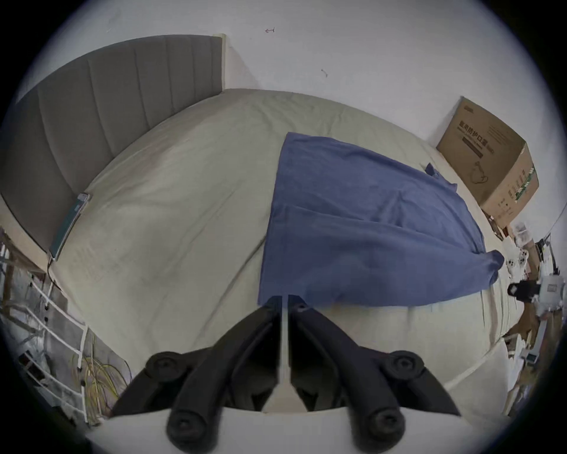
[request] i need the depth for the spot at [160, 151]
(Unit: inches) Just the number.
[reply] 11.5
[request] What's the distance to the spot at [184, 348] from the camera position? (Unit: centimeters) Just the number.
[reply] 11.4
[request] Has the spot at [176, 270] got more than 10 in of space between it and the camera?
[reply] No
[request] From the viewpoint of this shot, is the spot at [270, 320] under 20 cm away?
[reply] Yes
